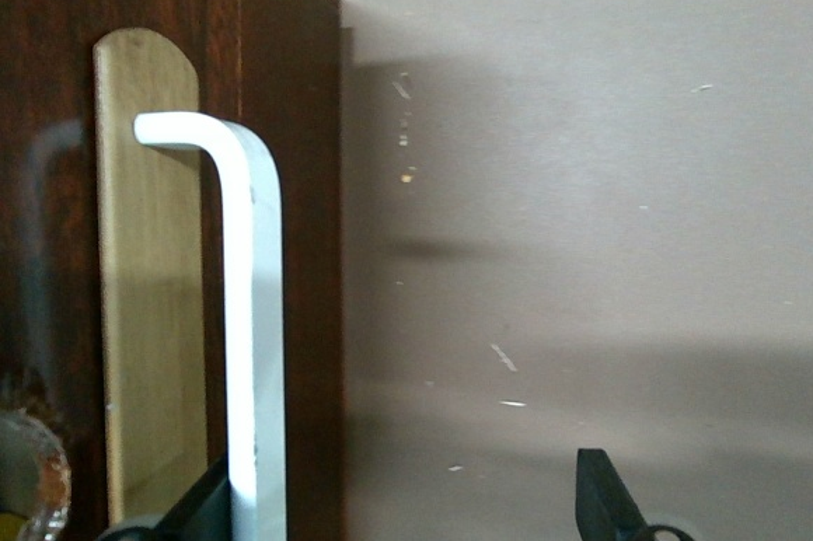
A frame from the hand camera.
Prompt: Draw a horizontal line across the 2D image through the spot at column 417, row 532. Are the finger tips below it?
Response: No.

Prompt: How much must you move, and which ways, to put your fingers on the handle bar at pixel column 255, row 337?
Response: Left by 3.5 cm / up by 4.7 cm / back by 3.6 cm.

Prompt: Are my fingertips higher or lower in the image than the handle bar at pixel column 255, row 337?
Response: Lower.

